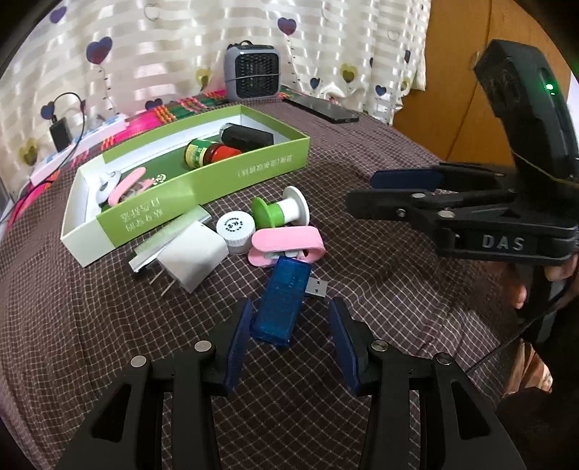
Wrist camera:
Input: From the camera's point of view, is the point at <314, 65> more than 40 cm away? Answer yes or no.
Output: yes
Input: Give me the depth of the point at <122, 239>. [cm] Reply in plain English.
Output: The depth of the point at <122, 239> is 13.9 cm.
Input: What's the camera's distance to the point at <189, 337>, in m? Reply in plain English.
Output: Along the camera's viewing axis, the point at <189, 337> is 0.112 m out.
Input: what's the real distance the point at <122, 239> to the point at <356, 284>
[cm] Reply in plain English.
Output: The distance of the point at <122, 239> from the point at <356, 284> is about 17.7 cm.
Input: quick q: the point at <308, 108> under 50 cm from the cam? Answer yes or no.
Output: yes
